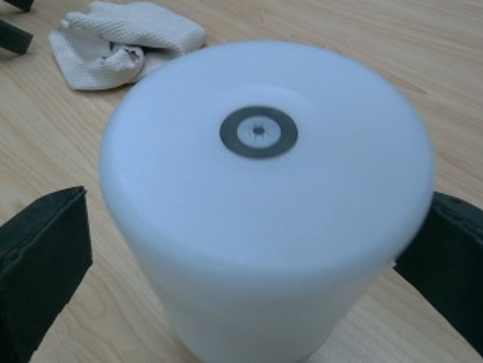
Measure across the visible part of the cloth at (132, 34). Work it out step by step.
True size ≈ 12.4 cm
Edge pixels: (60, 66), (178, 14)
Apparent size = sqrt((178 - 60)^2 + (66 - 14)^2) = 129 px
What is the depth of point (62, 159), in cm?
24.6
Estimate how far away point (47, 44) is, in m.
0.348
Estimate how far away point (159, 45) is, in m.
0.299
